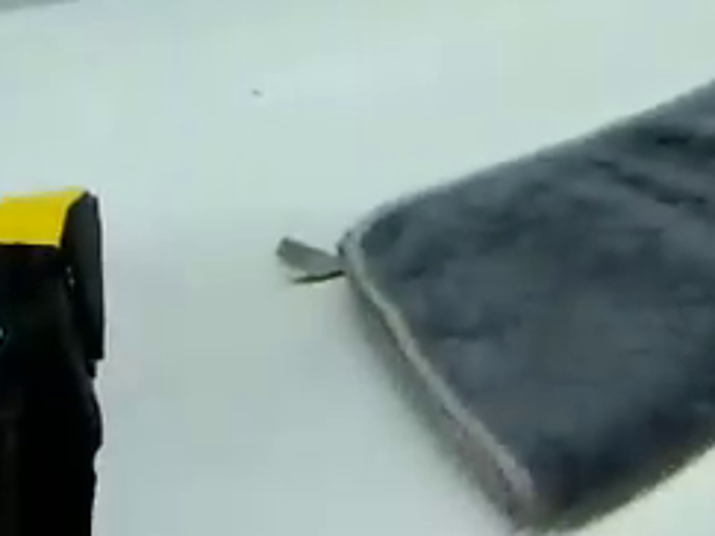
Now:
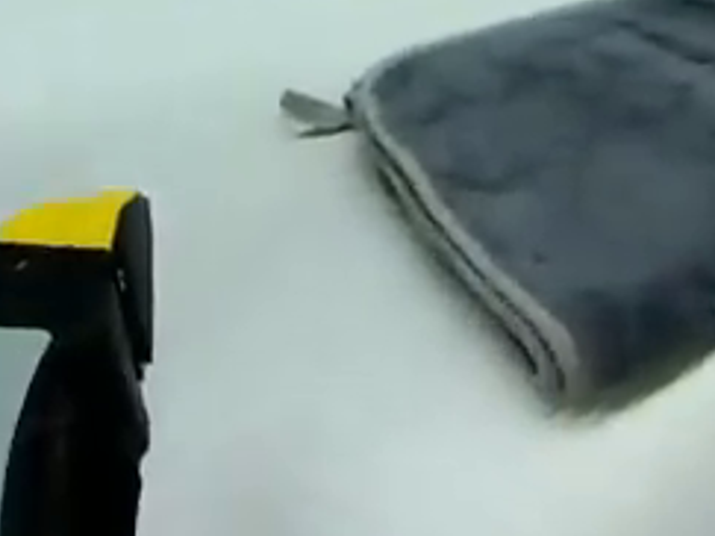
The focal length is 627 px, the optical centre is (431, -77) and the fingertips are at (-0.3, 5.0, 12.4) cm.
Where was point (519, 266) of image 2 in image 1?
[488, 412]
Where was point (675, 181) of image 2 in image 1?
[640, 327]
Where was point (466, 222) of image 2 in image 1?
[443, 372]
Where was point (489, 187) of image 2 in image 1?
[466, 334]
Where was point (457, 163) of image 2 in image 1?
[436, 315]
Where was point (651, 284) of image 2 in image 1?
[610, 428]
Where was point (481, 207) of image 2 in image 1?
[457, 355]
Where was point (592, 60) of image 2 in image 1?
[568, 206]
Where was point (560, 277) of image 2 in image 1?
[525, 423]
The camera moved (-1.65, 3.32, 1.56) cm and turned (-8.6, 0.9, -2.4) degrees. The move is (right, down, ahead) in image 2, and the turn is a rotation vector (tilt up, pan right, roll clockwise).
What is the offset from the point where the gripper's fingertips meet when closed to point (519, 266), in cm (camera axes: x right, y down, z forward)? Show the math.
Match in image 1: (488, 412)
Lens distortion: large, but it mostly cancels out here
Corrected for the turn = (488, 412) rotated by (8.6, -0.9, 2.4) degrees = (456, 277)
Shift in x = 456 - 519 = -63 px
Pixels from centre = 456 - 431 = 25 px
Depth = (focal length · move right - pixels from centre · move ahead) / shift = (627 · (-1.65) - 25 · 1.56) / (-63) = (-1034.55 - 39) / (-63) = -1073.55 / (-63) = 17.0 cm
Right of the camera ≈ 2.7 cm
Down from the camera ≈ 10.5 cm
Offset = (right, down, depth) - fingertips = (2.7, 10.5, 17.0) - (-0.3, 5.0, 12.4) = (3.0, 5.5, 4.6) cm
Between the fingers? no
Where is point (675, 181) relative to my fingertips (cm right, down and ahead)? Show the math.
Match in image 1: (640, 327)
Lens distortion: too large to triangulate
Estimated depth ≈ 18.9 cm
Right of the camera ≈ 8.3 cm
Down from the camera ≈ 8.8 cm
Offset = (right, down, depth) - fingertips = (8.3, 8.8, 18.9) - (-0.3, 5.0, 12.4) = (8.6, 3.8, 6.5) cm
Between the fingers? no
